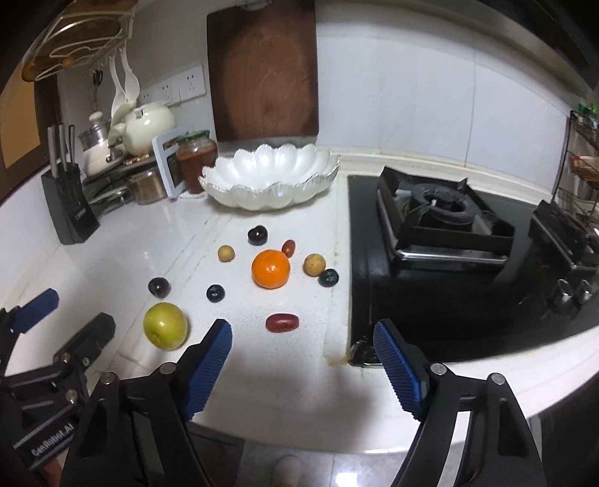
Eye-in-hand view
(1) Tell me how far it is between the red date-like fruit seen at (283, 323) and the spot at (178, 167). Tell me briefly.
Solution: They're about 48 centimetres apart.
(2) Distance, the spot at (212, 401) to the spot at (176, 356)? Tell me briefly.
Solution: approx 7 centimetres
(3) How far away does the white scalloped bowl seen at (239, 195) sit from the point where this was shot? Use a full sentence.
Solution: The camera is 34 centimetres from the white scalloped bowl seen at (239, 195).
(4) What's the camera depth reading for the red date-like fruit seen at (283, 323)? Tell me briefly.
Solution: It's roughly 21 centimetres from the lens.
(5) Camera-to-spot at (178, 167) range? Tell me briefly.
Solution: I'd say 48 centimetres.
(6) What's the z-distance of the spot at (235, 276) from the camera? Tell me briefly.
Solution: 28 centimetres.
